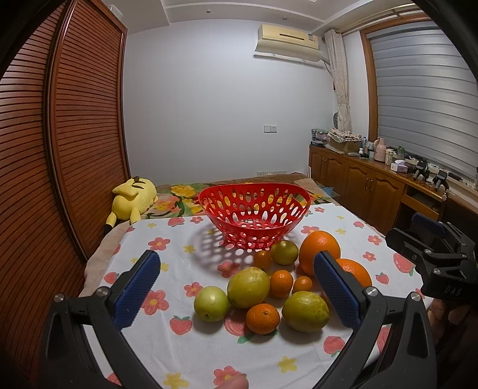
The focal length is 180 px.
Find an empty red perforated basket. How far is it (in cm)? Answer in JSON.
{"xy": [254, 206], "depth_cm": 50.1}
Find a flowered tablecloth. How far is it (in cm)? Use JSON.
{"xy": [185, 338], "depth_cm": 19.1}
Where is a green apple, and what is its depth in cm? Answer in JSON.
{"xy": [211, 303], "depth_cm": 20.9}
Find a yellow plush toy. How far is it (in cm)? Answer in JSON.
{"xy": [131, 194], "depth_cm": 90.4}
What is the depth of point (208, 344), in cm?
18.6
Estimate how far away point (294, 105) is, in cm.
205.4
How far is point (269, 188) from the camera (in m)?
0.496
